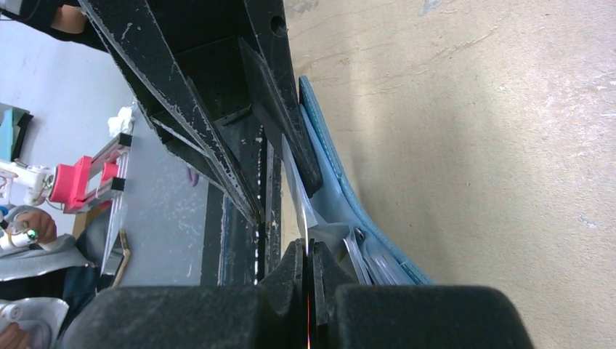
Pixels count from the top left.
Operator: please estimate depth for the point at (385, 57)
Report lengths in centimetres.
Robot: That's 27.0 cm.
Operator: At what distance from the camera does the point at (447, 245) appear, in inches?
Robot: Maybe 8.0 in.
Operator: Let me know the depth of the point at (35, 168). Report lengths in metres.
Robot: Its depth is about 0.881 m.
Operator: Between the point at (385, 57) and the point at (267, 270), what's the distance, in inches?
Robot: Best guess: 9.2 in.
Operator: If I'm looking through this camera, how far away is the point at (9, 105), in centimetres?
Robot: About 228.5 cm.
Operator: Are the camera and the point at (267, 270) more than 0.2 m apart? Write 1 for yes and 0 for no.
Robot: 1
